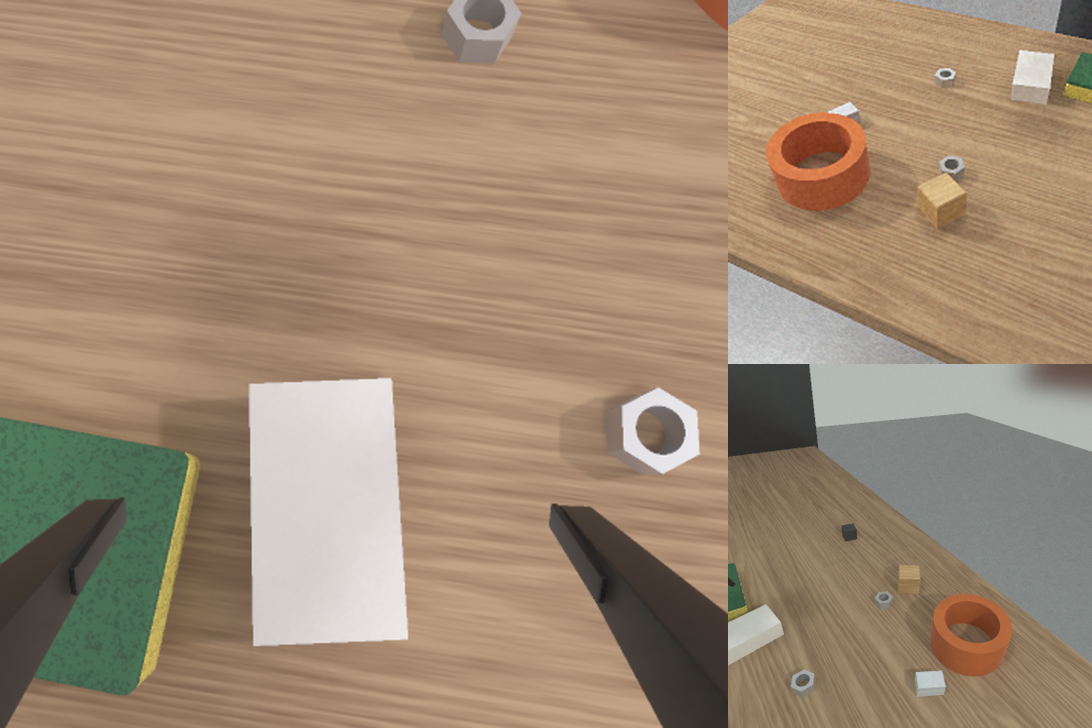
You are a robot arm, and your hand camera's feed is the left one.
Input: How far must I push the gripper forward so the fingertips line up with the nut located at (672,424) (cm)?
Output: The nut located at (672,424) is 12 centimeters ahead.
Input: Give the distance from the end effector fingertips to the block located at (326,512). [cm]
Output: Estimated at 10 centimeters.
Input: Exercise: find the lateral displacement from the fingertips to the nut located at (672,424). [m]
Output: 0.12 meters to the right, approximately.
